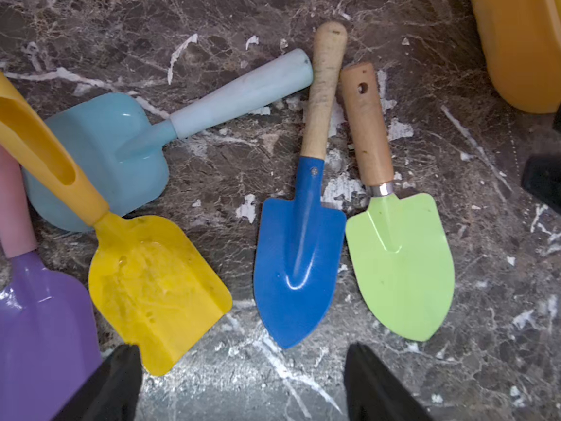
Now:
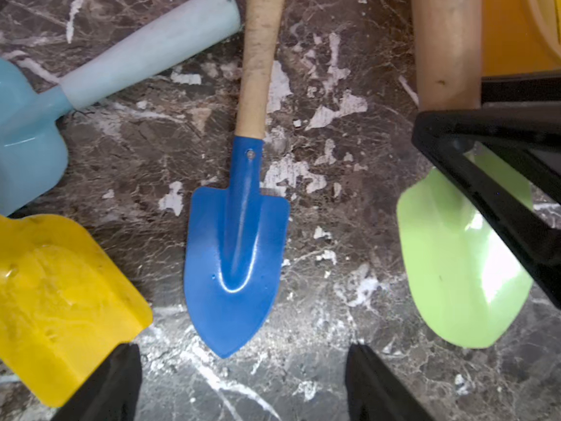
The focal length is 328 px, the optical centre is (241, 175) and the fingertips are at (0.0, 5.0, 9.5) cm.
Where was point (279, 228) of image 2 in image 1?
[335, 236]
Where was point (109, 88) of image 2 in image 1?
[208, 124]
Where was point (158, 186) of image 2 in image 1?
[236, 198]
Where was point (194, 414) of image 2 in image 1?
[264, 399]
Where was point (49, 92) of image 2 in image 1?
[160, 124]
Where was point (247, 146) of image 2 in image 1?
[311, 165]
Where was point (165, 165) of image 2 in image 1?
[241, 181]
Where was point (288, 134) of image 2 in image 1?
[343, 155]
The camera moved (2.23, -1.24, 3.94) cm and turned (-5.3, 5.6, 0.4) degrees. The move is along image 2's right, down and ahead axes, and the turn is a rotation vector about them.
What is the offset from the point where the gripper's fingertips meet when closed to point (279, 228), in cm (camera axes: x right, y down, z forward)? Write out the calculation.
In image 1: (335, 236)
Lens distortion: small
Without the rotation = (335, 236) rotated by (5.3, -5.6, -0.4) degrees = (300, 203)
Disparity in y = 203 − 228 = -25 px
Pixels from centre = 203 − 175 = 28 px
Depth = (focal length × move down − pixels from centre × move ahead) / disparity = (328 × (-1.24) − 28 × 3.94) / (-25) = (-406.72 − 110.32) / (-25) = -517.04 / (-25) = 20.7 cm
Right of the camera ≈ 2.4 cm
Down from the camera ≈ 3.1 cm
From the fingertips = (right, down, depth) − fingertips = (2.4, 3.1, 20.7) − (0.0, 5.0, 9.5) = (2.4, -1.9, 11.2) cm
Would closing now pinch that exact spot? no
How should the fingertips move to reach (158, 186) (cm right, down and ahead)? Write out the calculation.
In image 1: (236, 198)
Lens distortion: small
Without the rotation = (236, 198) rotated by (5.3, -5.6, -0.4) degrees = (204, 168)
Disparity in x = 204 − 158 = 46 px
Pixels from centre = 204 − 241 = -37 px
Depth = (focal length × move right − pixels from centre × move ahead) / disparity = (328 × 2.23 − (-37) × 3.94) / 46 = (731.44 − (-145.78)) / 46 = 877.22 / 46 = 19.1 cm
Right of the camera = (x − centre x) × depth / focal length = (158 − 241) × 19.1 / 328 = -4.8 cm
Down from the camera = (y − centre y) × depth / focal length = (186 − 175) × 19.1 / 328 = 0.6 cm
From the fingertips = (right, down, depth) − fingertips = (-4.8, 0.6, 19.1) − (0.0, 5.0, 9.5) = (-4.8, -4.4, 9.6) cm
Would closing now pinch that exact spot? no
